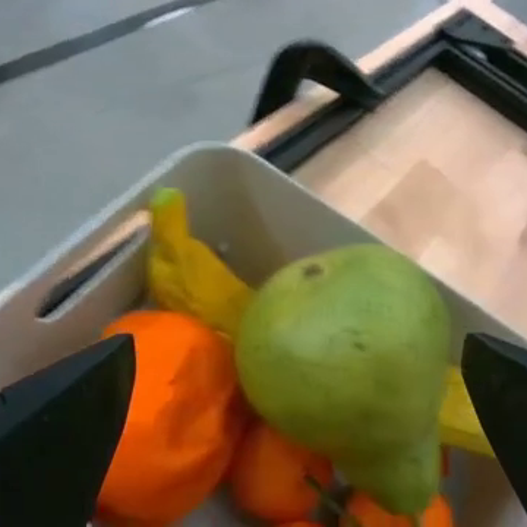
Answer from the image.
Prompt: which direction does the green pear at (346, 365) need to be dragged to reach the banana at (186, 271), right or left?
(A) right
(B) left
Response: (B) left

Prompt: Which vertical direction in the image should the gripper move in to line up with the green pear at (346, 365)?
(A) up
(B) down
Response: (B) down

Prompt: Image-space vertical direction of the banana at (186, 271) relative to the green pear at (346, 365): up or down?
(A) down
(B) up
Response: (B) up

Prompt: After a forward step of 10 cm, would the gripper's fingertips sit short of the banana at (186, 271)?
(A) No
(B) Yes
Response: (A) No

